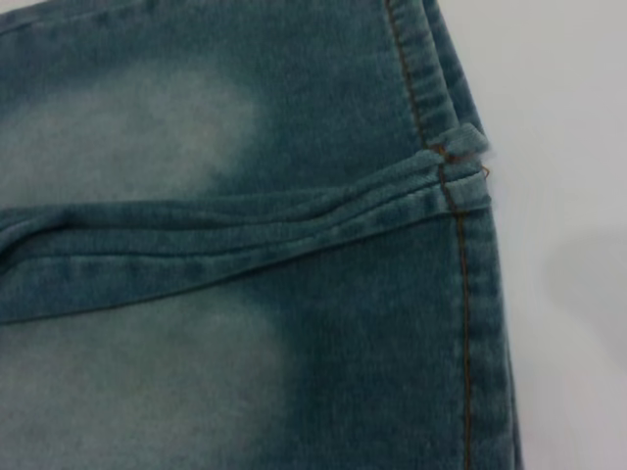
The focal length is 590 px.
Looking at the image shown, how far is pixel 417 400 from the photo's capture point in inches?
8.43

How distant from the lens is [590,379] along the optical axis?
20.8 centimetres

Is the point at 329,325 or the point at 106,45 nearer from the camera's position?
the point at 329,325

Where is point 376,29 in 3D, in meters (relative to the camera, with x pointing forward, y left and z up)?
(0.287, -0.027, 0.099)

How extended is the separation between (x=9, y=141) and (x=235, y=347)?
174 millimetres

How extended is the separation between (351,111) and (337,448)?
0.145m

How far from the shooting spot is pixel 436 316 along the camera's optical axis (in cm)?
22.5

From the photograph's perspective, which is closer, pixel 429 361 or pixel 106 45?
pixel 429 361

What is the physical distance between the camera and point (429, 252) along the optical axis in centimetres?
23.6

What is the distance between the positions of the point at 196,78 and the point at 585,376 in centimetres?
22.1

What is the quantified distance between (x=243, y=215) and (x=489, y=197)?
102mm

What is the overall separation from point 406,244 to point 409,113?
63 millimetres

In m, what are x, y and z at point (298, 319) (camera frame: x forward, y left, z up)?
(0.236, 0.009, -0.033)

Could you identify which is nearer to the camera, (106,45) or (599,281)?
(599,281)

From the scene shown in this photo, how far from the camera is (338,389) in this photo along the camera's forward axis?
22.2 cm

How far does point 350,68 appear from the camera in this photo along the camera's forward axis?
0.281 metres

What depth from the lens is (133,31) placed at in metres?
0.324

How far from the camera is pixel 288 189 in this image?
25.9 cm

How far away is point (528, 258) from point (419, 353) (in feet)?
0.186

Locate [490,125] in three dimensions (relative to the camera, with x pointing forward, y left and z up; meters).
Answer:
(0.256, -0.073, 0.048)

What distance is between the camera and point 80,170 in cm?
29.1
